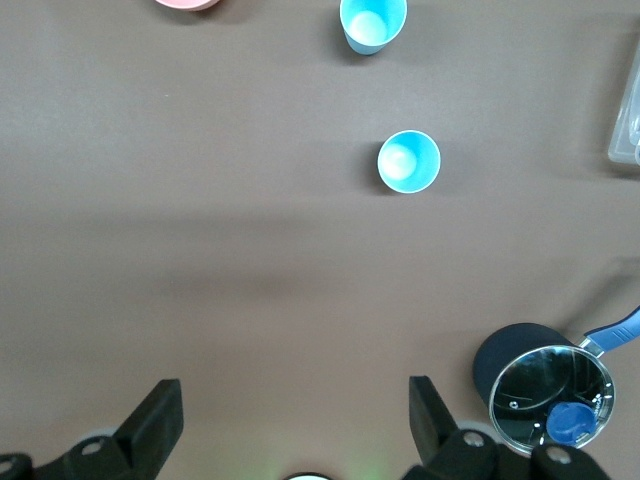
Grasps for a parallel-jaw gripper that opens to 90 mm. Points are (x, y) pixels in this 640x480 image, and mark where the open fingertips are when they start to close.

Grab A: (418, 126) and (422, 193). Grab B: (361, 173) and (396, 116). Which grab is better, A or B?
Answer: A

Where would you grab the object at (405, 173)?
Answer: [[401, 194], [405, 128]]

